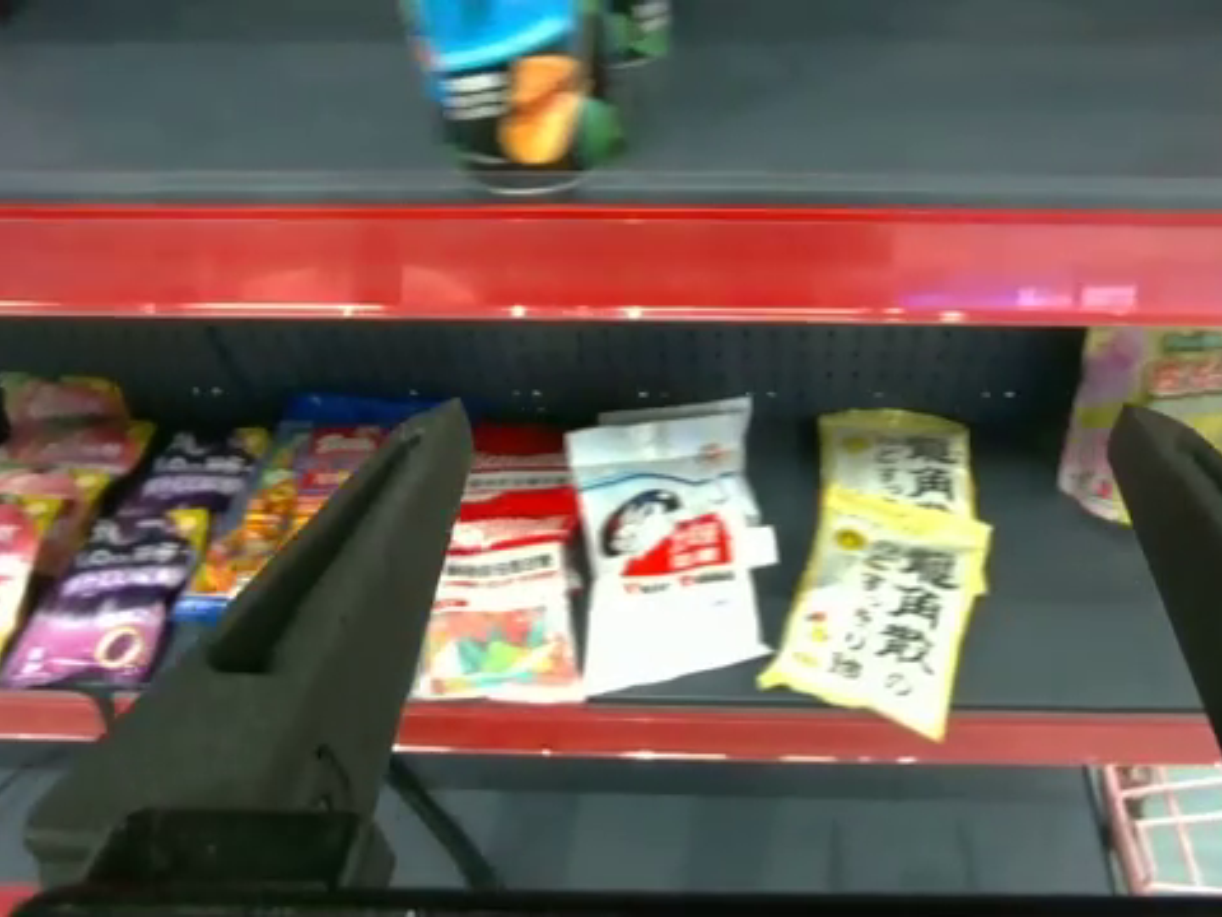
Would a person facing the camera see the yellow packet at (892, 599) to the right of the white packet at (675, 548)? Format: JSON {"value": "no"}
Explaining to a person looking back at the camera: is the white packet at (675, 548) on their left or right relative to the yellow packet at (892, 599)? Format: JSON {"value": "right"}
If someone wrongly assumed the yellow packet at (892, 599) and the dark green canister were equally far from the camera, would they overestimate or underestimate how big the yellow packet at (892, 599) is compared with the dark green canister? Format: JSON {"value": "underestimate"}
Of the white packet at (675, 548) and the dark green canister, is the white packet at (675, 548) the one that isn't nearer the camera? Format: JSON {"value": "yes"}
